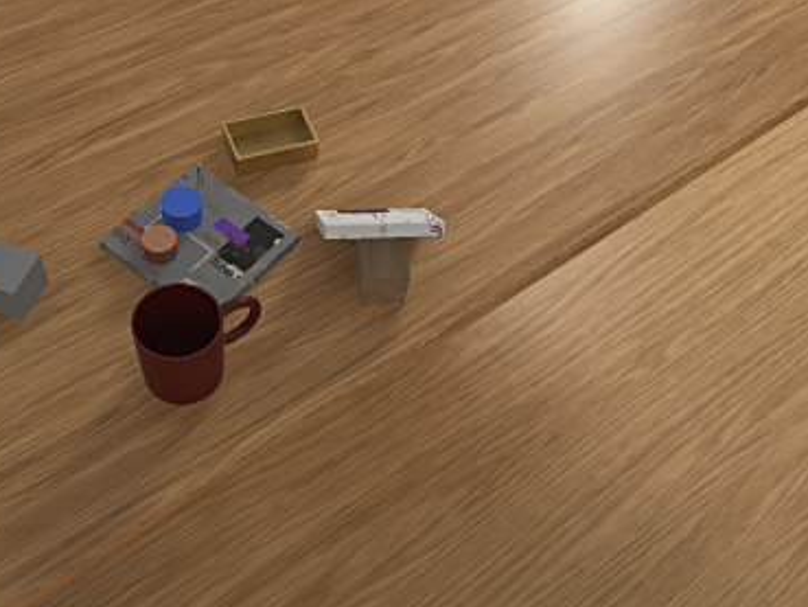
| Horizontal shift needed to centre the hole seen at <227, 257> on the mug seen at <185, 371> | 11.4 centimeters |
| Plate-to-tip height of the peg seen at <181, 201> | 2.3 centimeters |
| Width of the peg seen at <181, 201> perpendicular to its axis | 3.6 centimeters |
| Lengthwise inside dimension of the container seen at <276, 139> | 7.7 centimeters |
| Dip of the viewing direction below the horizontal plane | 57 degrees |
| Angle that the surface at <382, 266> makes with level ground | 2 degrees |
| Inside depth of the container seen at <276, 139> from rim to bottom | 2.2 centimeters |
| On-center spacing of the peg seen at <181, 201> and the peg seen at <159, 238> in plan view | 4.3 centimeters |
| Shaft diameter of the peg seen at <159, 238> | 3.0 centimeters |
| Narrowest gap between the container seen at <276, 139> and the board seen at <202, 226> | 2.0 centimeters |
